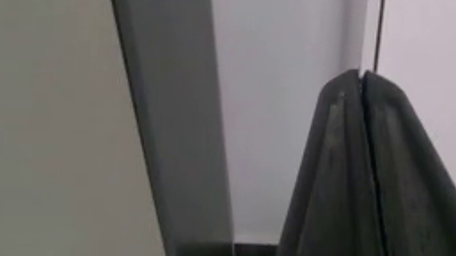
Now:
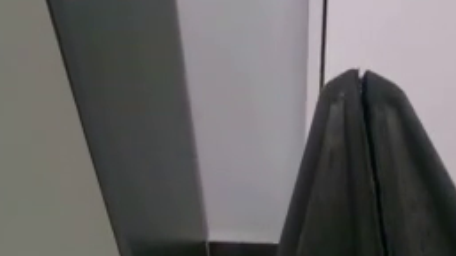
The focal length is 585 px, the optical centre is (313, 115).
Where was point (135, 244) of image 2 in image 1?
[179, 246]
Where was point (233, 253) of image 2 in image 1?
[251, 254]
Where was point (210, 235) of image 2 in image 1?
[235, 237]
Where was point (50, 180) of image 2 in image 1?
[105, 188]
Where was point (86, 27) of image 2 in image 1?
[147, 46]
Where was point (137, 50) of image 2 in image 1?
[183, 63]
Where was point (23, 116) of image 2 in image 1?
[85, 129]
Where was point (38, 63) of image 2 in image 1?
[102, 80]
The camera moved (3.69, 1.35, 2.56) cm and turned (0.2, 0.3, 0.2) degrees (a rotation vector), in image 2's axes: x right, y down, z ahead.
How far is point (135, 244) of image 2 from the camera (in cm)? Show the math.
Match in image 1: (179, 246)
Lens distortion: small
With the camera's turn undone = (179, 246) rotated by (-0.2, -0.3, -0.2) degrees = (176, 249)
Disparity in x = 176 - 135 = 41 px
Pixels from centre = 176 - 313 = -137 px
Depth = (focal length · move right - pixels from centre · move ahead) / disparity = (585 · 3.69 - (-137) · 2.56) / 41 = (2158.65 - (-350.72)) / 41 = 2509.37 / 41 = 61.2 cm
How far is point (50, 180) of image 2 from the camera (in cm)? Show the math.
Match in image 1: (105, 188)
Lens distortion: small
With the camera's turn undone = (105, 188) rotated by (-0.2, -0.3, -0.2) degrees = (102, 191)
Disparity in x = 102 - 50 = 52 px
Pixels from centre = 102 - 313 = -211 px
Depth = (focal length · move right - pixels from centre · move ahead) / disparity = (585 · 3.69 - (-211) · 2.56) / 52 = (2158.65 - (-540.16)) / 52 = 2698.81 / 52 = 51.9 cm
